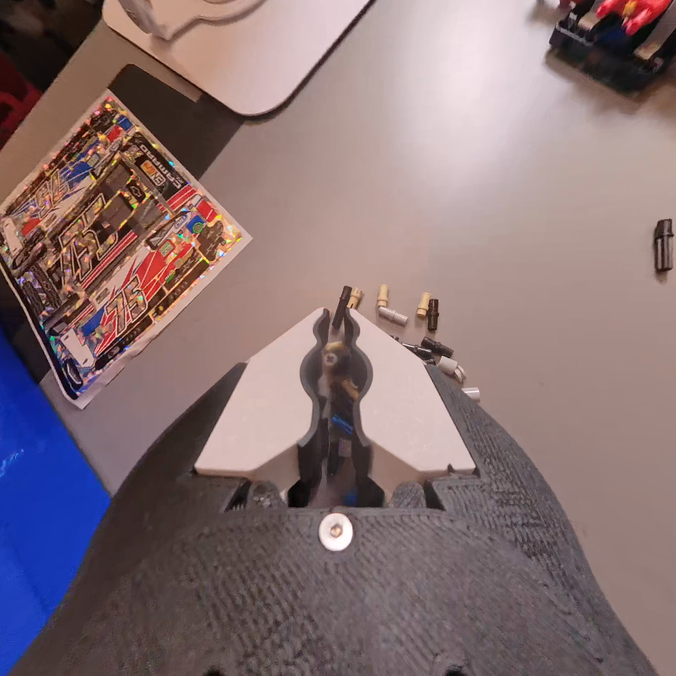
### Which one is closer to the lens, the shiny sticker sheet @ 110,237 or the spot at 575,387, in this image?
The spot at 575,387.

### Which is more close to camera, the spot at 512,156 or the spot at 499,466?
The spot at 499,466.

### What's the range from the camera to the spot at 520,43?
164 millimetres.

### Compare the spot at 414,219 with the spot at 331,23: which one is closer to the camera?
The spot at 414,219.

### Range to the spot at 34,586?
119 millimetres.

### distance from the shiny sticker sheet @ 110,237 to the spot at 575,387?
305 millimetres.

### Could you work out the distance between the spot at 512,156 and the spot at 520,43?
72 millimetres.

